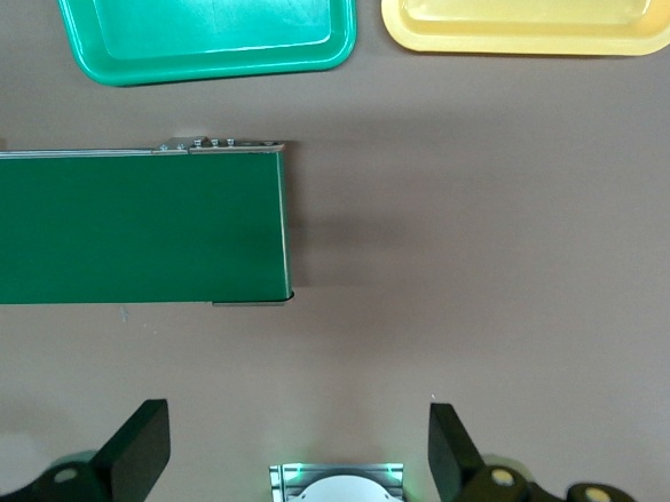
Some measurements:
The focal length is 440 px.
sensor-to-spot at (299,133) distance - 0.443 metres.
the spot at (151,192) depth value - 0.398 metres.
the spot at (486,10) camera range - 0.395 metres.
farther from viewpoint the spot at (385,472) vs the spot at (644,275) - The spot at (385,472).
